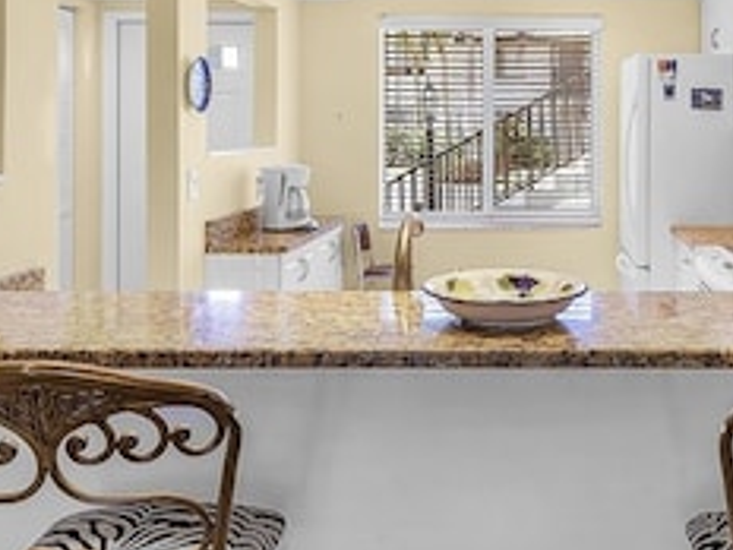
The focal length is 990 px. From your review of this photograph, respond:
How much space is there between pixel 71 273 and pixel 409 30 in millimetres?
2574

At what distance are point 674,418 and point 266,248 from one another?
3.08 meters

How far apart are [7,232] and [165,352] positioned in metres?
1.28

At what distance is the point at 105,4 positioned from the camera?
248 inches

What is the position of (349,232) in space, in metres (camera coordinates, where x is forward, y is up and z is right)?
(5.74, 0.26, -0.08)

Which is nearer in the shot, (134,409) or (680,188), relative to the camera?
(134,409)

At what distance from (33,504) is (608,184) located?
4469 mm

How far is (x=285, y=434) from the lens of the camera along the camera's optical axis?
1869 millimetres

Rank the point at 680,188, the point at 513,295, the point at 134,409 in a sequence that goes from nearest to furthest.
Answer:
1. the point at 134,409
2. the point at 513,295
3. the point at 680,188

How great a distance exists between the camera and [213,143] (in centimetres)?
609

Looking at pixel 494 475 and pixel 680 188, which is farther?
pixel 680 188

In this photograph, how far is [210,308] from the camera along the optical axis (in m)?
1.98

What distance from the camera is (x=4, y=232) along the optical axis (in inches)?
108

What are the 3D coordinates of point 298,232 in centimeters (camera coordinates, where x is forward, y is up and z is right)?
(516, 23, -32)

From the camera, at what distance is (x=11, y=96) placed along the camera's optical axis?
267 centimetres

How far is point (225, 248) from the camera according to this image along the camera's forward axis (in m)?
4.62

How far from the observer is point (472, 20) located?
589 cm

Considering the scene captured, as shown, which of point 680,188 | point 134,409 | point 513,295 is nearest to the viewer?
point 134,409

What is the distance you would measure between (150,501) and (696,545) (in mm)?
851

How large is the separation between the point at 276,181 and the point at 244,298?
314 cm

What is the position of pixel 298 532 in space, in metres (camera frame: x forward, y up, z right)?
(1.88, -0.45, -0.11)

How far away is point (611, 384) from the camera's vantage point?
1.76 meters
